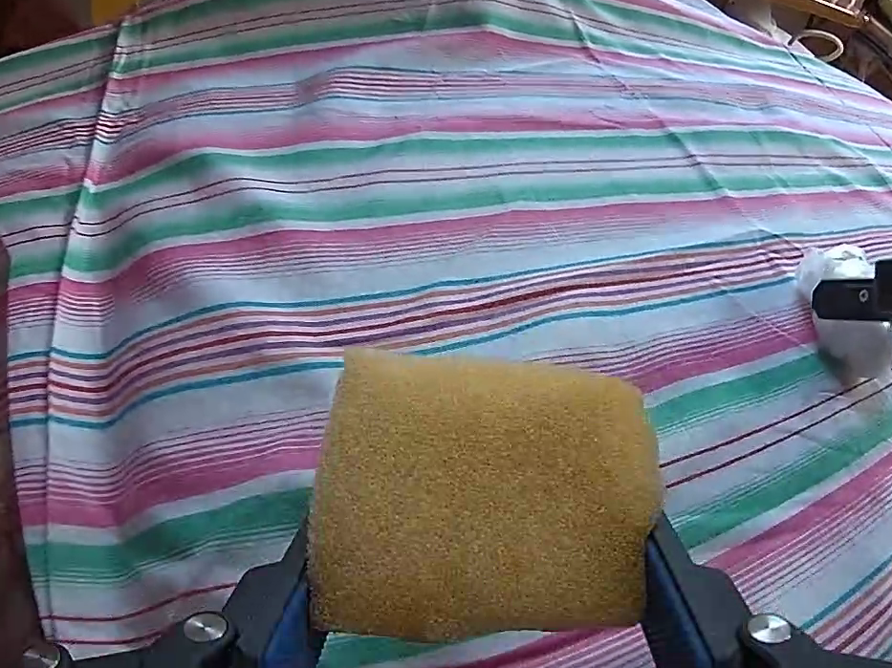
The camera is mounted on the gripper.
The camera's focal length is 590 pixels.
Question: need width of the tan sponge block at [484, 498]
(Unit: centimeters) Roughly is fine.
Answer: 6 cm wide.

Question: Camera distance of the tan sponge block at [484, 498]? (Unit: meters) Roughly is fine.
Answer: I'd say 0.10 m.

